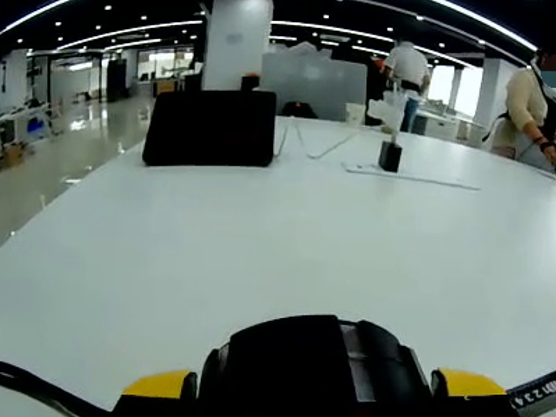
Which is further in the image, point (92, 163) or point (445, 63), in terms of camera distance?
point (445, 63)

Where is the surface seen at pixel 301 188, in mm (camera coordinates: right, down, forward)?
(33, -28, 416)

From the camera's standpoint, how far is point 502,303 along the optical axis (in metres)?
0.205

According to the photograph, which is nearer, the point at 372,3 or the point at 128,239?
the point at 128,239

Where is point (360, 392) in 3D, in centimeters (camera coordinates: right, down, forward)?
(2.0, 4.6, 6.2)

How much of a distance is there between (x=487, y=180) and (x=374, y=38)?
18.111 ft

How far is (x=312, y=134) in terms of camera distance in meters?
0.780

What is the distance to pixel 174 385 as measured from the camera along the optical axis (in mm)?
83

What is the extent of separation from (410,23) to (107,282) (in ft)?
19.044

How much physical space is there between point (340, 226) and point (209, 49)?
4.540 m

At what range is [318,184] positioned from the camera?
43.5cm

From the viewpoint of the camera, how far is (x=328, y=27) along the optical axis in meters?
4.870

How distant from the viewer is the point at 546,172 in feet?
3.407

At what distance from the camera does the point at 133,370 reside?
14.4 centimetres

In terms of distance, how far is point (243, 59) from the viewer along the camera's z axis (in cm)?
405.8

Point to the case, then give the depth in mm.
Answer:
[308,400], 62 mm

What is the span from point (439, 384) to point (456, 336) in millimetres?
130

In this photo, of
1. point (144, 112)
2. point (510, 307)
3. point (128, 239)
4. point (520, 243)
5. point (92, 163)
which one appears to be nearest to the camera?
point (510, 307)
